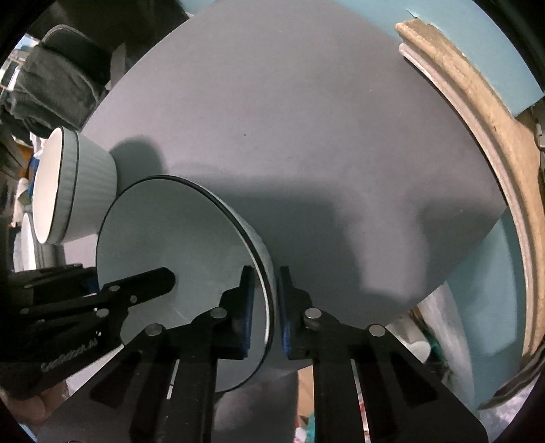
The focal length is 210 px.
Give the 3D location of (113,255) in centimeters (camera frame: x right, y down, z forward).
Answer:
(-9.3, 2.1, 10.4)

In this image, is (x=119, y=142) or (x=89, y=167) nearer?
(x=89, y=167)

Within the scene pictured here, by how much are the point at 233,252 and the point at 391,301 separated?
0.337 feet

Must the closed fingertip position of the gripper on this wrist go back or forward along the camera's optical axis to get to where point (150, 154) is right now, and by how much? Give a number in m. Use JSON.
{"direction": "forward", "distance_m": 0.025}

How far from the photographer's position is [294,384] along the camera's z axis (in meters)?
0.12

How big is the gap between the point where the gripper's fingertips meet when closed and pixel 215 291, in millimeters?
36

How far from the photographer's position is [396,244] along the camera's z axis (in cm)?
10.6

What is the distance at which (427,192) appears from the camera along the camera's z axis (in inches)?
3.96

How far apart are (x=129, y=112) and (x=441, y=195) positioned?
28.3 centimetres

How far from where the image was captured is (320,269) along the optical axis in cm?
11.7

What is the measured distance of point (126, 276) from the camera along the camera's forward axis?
115mm

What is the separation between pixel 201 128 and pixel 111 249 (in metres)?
0.11

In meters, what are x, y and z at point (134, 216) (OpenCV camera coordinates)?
(-0.073, -0.002, 0.103)

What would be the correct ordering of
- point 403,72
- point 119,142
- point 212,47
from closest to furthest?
1. point 403,72
2. point 212,47
3. point 119,142

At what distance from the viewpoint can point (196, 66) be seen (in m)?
0.15

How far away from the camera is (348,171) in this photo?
0.377 ft

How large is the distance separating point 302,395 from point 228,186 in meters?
0.17

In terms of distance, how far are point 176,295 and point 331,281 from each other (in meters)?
0.11

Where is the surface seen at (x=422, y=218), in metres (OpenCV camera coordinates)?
(0.096, -0.001, 0.101)

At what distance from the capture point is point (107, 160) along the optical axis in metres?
0.15

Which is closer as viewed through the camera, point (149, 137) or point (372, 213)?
point (372, 213)

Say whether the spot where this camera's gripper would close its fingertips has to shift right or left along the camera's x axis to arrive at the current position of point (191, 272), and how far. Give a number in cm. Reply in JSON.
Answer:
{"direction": "left", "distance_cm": 5.0}

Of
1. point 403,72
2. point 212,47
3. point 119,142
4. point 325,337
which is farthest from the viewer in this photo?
point 119,142

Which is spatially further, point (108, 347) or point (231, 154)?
point (231, 154)

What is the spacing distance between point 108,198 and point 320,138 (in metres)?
0.18

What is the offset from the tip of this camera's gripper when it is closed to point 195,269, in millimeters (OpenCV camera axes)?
(-48, -3, 4)

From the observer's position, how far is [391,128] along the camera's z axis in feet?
0.35
